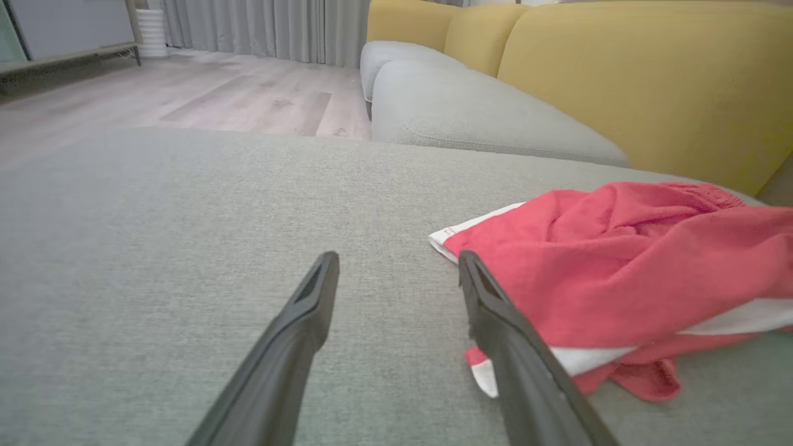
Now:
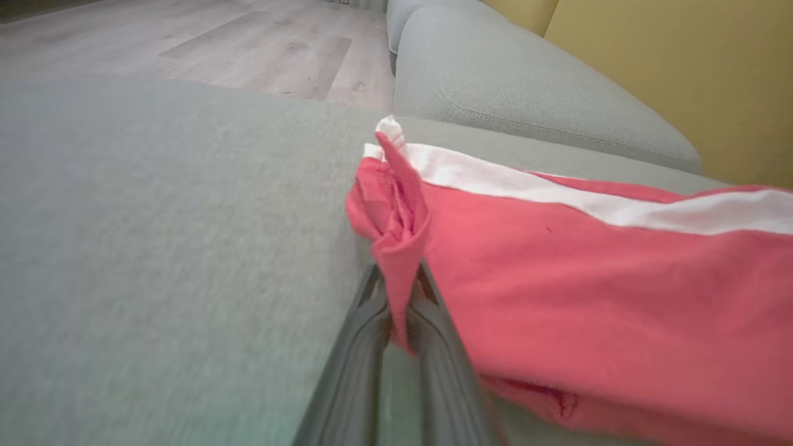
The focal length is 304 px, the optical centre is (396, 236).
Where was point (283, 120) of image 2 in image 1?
[288, 146]
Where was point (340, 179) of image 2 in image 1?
[331, 174]
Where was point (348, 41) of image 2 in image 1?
[328, 95]
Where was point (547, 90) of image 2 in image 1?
[491, 117]
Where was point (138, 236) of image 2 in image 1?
[215, 205]
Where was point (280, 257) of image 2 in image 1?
[299, 210]
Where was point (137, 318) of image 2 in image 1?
[225, 237]
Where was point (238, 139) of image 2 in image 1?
[261, 158]
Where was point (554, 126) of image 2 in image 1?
[497, 143]
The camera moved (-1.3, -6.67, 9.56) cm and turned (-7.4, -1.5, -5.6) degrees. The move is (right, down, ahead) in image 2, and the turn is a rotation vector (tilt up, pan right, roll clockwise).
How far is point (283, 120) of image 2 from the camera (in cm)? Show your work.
Match in image 1: (288, 146)
Lens distortion: small
Corrected for the turn = (288, 146) rotated by (7.4, 1.5, 5.6) degrees = (303, 92)
Parallax in y = 92 - 120 = -28 px
Pixels from centre = 92 - 236 = -144 px
Depth = (focal length * move down - pixels from centre * move ahead) / parallax = (304 * (-6.67) - (-144) * 9.56) / (-28) = (-2027.68 - (-1376.64)) / (-28) = -651.04 / (-28) = 23.3 cm
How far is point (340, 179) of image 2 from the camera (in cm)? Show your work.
Match in image 1: (331, 174)
Lens distortion: small
Corrected for the turn = (331, 174) rotated by (7.4, 1.5, 5.6) degrees = (346, 126)
Parallax in y = 126 - 179 = -53 px
Pixels from centre = 126 - 236 = -110 px
Depth = (focal length * move down - pixels from centre * move ahead) / parallax = (304 * (-6.67) - (-110) * 9.56) / (-53) = (-2027.68 - (-1051.6)) / (-53) = -976.08 / (-53) = 18.4 cm
